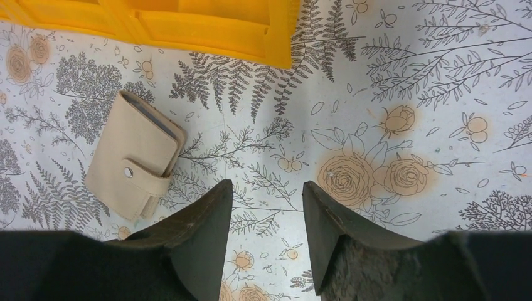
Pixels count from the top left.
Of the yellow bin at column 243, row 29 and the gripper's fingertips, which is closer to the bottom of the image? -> the gripper's fingertips
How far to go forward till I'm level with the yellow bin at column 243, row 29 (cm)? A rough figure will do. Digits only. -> 8
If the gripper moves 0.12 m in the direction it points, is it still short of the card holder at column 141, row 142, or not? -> no
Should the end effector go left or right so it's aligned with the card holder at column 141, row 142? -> left
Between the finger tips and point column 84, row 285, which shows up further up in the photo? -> the finger tips
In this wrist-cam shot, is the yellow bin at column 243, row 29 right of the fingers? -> no
